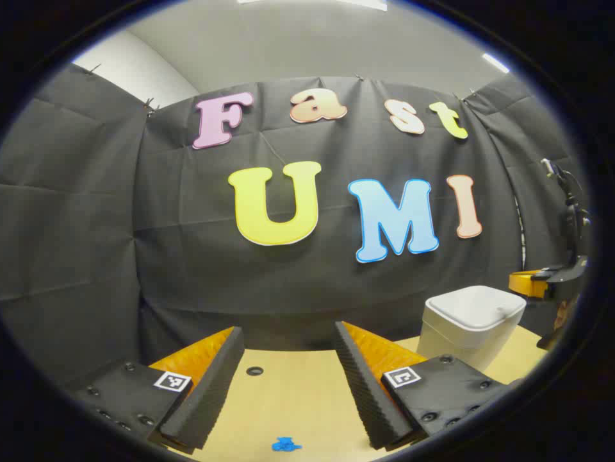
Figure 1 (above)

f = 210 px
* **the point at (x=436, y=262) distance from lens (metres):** 0.76
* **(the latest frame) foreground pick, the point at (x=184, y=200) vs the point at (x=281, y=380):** point at (x=281, y=380)
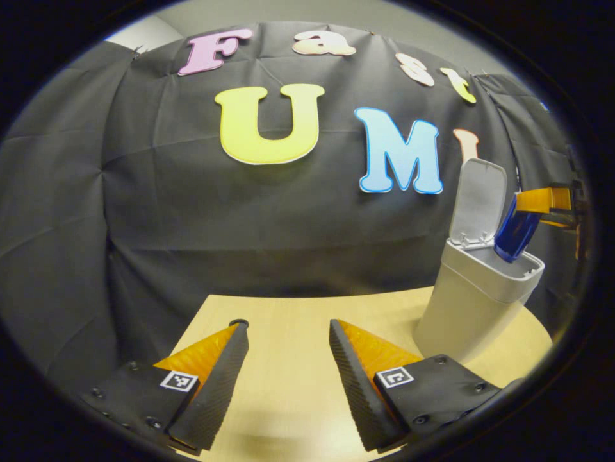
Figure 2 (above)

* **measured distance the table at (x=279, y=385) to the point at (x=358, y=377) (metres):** 0.38
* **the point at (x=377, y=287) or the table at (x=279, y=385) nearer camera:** table at (x=279, y=385)
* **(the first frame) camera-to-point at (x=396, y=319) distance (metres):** 0.73
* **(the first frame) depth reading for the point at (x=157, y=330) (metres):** 0.68
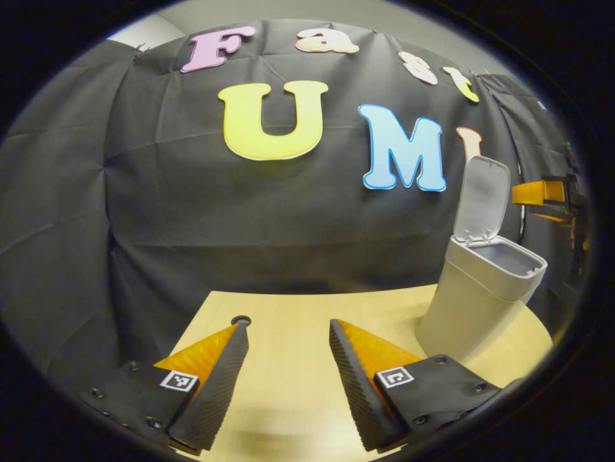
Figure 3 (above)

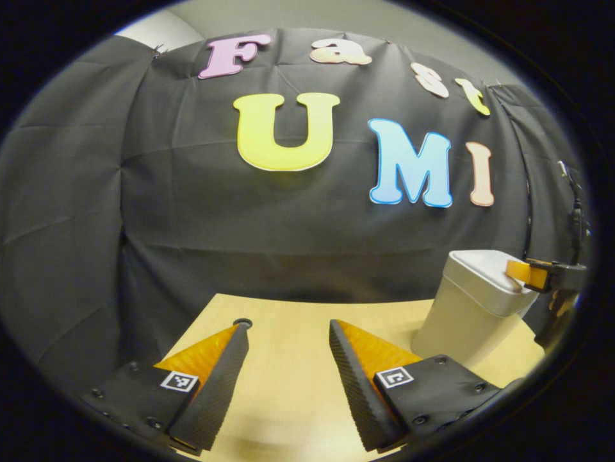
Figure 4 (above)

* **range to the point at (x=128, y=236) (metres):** 0.61
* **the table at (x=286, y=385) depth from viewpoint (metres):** 0.32
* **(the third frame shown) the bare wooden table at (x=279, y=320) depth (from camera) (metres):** 0.52
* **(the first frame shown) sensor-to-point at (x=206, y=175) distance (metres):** 0.76
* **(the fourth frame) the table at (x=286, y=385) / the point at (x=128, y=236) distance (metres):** 0.84
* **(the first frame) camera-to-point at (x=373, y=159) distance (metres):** 0.78
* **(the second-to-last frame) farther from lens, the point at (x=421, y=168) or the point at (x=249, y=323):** point at (x=421, y=168)
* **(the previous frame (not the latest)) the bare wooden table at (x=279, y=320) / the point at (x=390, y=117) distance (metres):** 0.82
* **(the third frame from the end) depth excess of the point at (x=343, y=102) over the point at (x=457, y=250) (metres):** 0.23
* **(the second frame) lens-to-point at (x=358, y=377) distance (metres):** 0.07
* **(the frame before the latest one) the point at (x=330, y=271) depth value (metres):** 0.68
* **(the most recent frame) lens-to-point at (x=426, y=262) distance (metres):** 0.71
